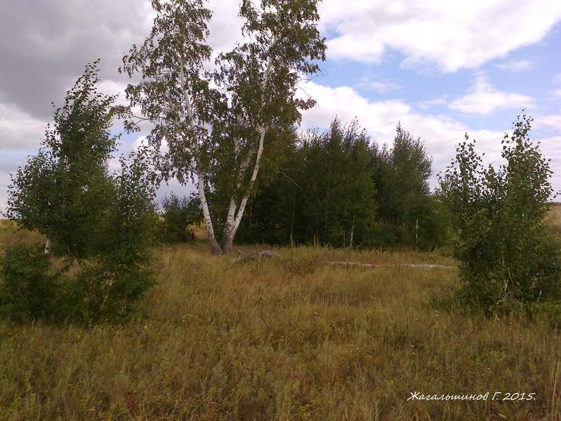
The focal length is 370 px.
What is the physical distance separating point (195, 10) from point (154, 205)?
48.9 feet

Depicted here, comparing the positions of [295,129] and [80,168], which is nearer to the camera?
[80,168]

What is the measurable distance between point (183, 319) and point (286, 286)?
11.4 ft

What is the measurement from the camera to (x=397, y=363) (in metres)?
5.12

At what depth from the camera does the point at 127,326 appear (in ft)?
20.6

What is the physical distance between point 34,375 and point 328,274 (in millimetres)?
8062

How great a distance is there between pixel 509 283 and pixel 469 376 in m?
3.78

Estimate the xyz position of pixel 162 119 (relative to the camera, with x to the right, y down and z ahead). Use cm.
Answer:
(-562, -433, 1782)

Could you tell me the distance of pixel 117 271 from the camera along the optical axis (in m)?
6.75

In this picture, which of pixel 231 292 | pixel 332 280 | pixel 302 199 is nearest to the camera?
pixel 231 292

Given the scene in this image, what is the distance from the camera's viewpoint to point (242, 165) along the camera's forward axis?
59.8 ft

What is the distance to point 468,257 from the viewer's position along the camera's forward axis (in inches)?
302

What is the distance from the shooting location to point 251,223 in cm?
2481

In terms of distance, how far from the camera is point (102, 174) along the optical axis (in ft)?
23.0

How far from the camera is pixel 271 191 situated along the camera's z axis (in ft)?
78.2

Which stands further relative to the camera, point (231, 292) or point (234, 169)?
point (234, 169)

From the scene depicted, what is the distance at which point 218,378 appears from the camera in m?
4.38

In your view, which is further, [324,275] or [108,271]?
[324,275]

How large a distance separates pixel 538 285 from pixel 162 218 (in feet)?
68.2

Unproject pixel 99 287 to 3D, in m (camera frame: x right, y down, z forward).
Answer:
(-3.21, 1.37, 6.60)

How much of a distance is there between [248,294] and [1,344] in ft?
15.3

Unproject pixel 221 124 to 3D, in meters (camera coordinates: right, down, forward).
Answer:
(-2.88, -4.16, 18.02)

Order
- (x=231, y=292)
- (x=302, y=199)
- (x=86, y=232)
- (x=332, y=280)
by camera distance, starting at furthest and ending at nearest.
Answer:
(x=302, y=199) > (x=332, y=280) > (x=231, y=292) > (x=86, y=232)
